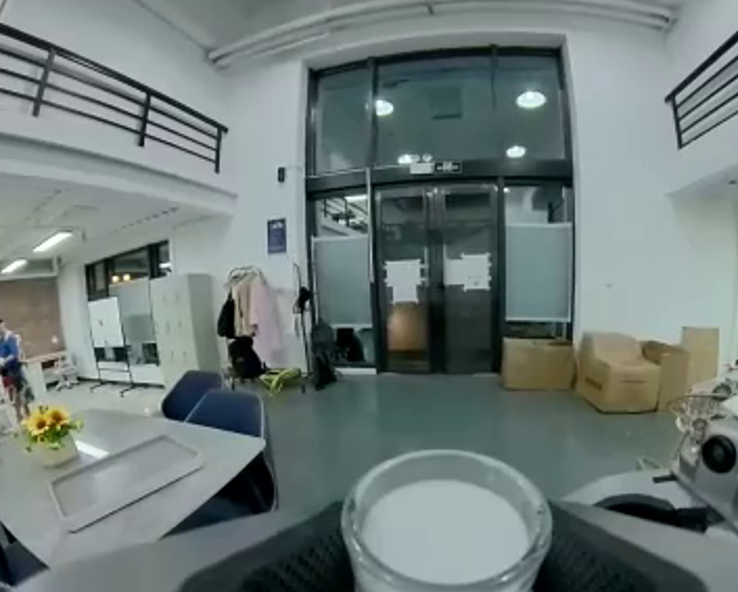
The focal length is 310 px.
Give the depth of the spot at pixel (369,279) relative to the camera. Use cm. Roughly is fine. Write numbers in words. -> four hundred thirty-three centimetres
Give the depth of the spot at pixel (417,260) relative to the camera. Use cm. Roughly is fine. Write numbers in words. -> four hundred fifteen centimetres
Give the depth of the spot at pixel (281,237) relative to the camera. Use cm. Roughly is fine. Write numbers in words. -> four hundred thirty-seven centimetres
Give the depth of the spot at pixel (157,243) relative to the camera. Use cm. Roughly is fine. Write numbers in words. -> five hundred sixty-seven centimetres
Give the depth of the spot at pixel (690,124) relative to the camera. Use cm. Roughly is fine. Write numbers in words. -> two hundred forty centimetres
